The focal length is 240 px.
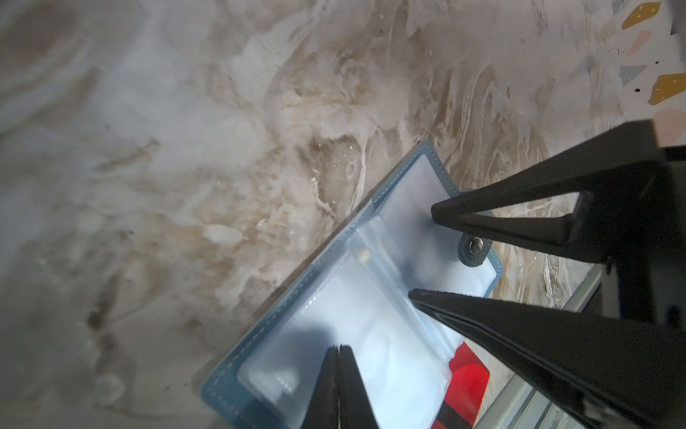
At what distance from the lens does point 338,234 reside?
111 mm

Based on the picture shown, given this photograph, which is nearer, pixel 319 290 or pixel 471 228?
pixel 319 290

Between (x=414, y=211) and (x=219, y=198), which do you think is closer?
(x=219, y=198)

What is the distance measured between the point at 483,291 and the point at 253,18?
19.8 centimetres

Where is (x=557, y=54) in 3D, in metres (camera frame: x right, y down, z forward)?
(0.231, -0.167, 0.255)

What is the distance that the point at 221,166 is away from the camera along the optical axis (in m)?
0.09

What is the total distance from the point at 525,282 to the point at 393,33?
20.5 centimetres

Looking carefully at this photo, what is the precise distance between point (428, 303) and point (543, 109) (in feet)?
0.81

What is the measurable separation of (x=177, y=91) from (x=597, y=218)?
6.55 inches

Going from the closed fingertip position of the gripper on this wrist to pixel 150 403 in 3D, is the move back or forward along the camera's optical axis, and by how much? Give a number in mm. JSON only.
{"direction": "back", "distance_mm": 19}

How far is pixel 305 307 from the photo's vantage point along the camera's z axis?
0.333ft

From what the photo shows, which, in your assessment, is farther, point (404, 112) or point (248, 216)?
point (404, 112)

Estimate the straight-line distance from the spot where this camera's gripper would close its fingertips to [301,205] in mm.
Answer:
60

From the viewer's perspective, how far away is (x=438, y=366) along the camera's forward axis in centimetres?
14.1

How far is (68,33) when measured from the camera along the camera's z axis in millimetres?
71

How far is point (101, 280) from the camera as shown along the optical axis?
0.07 meters

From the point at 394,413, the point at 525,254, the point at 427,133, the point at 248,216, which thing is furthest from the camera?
the point at 525,254

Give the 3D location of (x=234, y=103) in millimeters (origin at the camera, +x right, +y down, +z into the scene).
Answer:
(-40, -43, 93)

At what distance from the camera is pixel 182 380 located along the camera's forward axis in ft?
0.27

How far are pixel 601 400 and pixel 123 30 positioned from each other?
17.0 centimetres

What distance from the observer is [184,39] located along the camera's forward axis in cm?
8.5

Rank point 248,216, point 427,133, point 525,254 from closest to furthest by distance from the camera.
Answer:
1. point 248,216
2. point 427,133
3. point 525,254

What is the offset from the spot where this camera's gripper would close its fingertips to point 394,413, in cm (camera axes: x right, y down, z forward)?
(2.8, 4.0, 2.7)

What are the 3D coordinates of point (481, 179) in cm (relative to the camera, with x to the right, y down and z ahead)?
(10.4, -3.0, 17.6)

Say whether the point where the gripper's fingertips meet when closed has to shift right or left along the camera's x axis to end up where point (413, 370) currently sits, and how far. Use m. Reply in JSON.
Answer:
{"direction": "right", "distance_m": 0.040}

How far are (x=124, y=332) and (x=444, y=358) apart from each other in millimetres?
155

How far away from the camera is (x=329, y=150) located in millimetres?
113
